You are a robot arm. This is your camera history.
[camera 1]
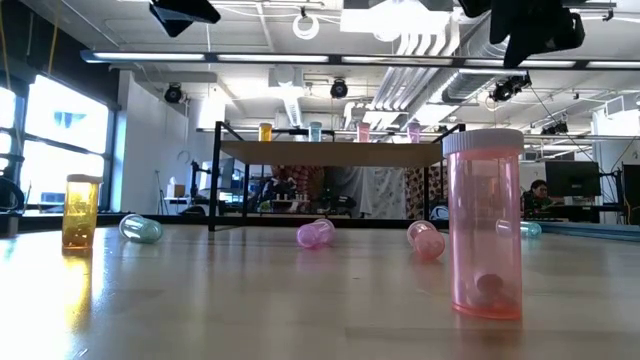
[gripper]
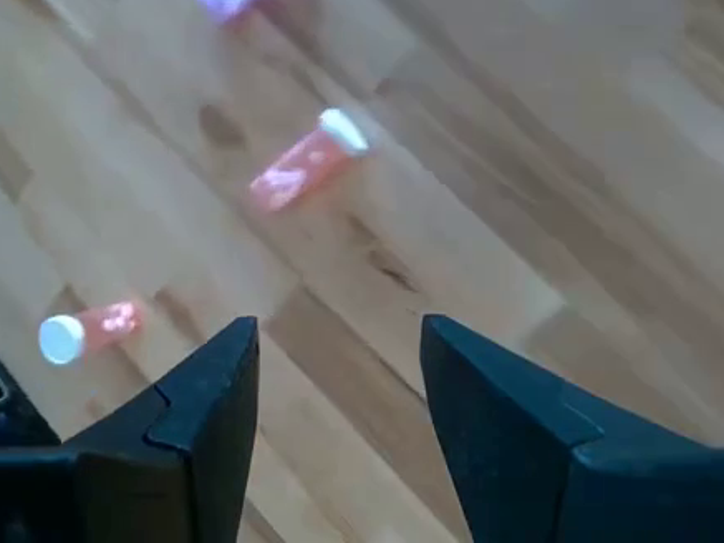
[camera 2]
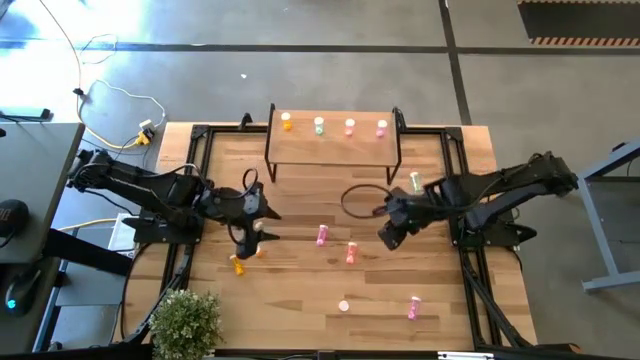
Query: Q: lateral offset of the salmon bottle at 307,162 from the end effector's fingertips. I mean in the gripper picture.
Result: 0.2 in left
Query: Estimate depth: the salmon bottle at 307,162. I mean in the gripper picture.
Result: 12.0 in
